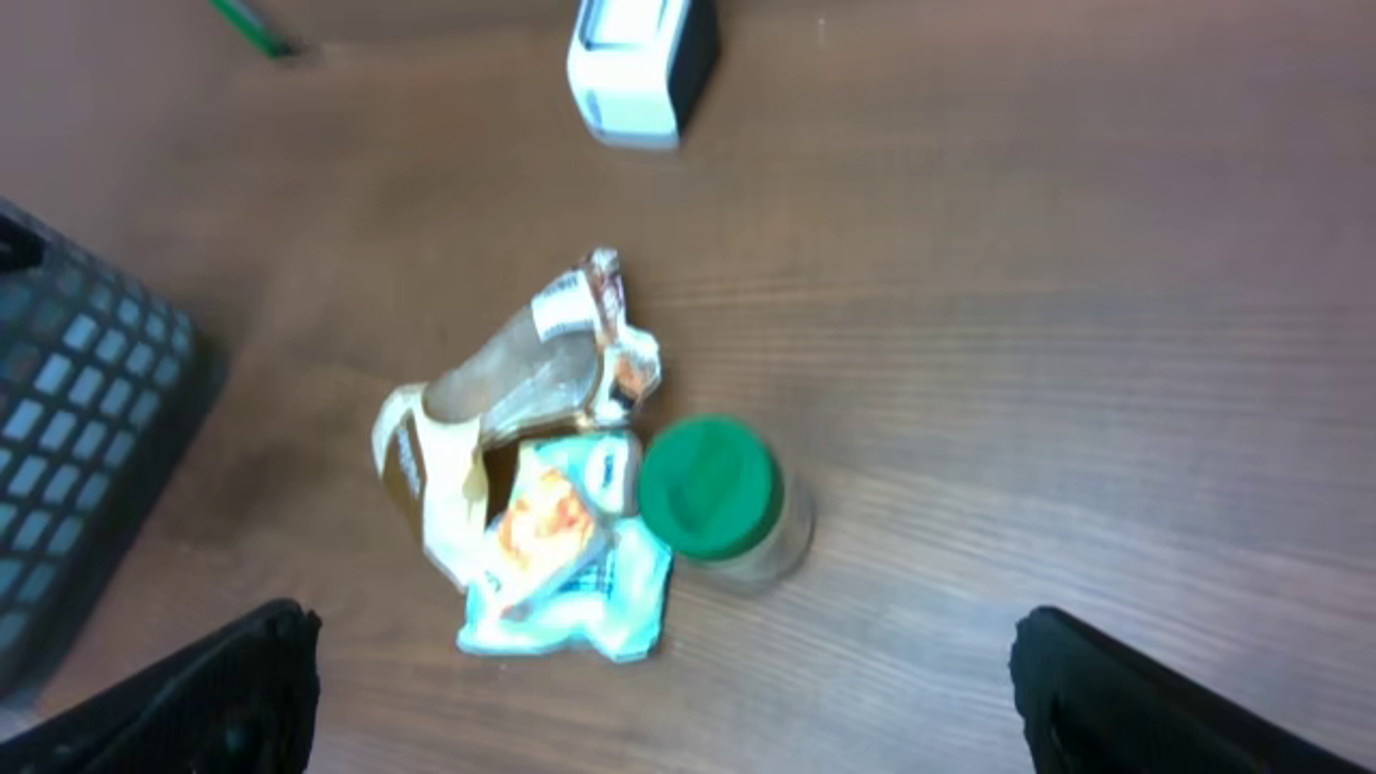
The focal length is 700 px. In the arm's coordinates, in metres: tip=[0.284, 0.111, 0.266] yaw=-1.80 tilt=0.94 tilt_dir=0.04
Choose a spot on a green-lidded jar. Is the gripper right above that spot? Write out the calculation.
Green-lidded jar: pixel (723, 504)
Spot straight below the gripper: (887, 706)
Offset right in the picture ≈ -0.052 m
Offset up in the picture ≈ 0.079 m
Picture right, in the arm's axes = (cos(yaw), sin(yaw)) = (cos(-1.80), sin(-1.80)) = (-0.227, -0.974)
Picture up, in the arm's axes = (-sin(yaw), cos(yaw)) = (0.974, -0.227)
Move = offset right * picture right + offset up * picture up = -0.052 * (-0.227, -0.974) + 0.079 * (0.974, -0.227) = (0.089, 0.033) m
Target = tip + move = (0.284, 0.111) + (0.089, 0.033) = (0.373, 0.144) m
Distance to move = sqrt(0.089^2 + 0.033^2) = 0.095 m
Lined up (within 0.02 m)? 0.095 >= 0.02, so no
